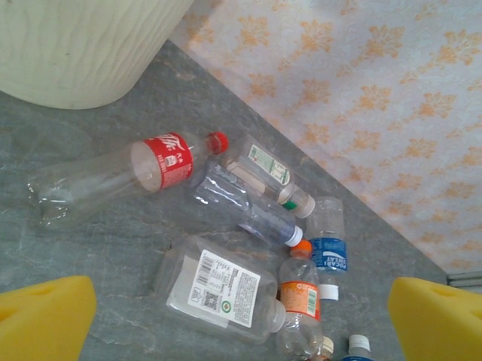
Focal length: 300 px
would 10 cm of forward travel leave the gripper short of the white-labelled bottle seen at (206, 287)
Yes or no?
Yes.
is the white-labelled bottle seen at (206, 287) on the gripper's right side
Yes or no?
No.
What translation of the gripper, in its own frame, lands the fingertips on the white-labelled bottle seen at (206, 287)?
Left by 3.6 cm, down by 16.7 cm and forward by 16.4 cm.
